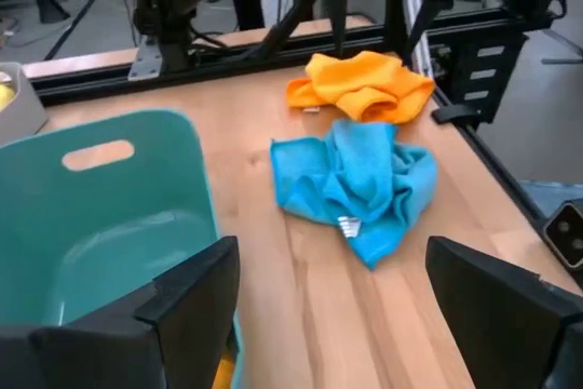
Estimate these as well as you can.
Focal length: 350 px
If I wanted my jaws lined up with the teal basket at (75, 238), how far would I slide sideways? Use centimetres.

Roughly 24.2 centimetres left.

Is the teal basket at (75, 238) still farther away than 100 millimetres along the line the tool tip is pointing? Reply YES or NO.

YES

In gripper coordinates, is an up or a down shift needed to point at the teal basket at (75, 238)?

The gripper should go down.

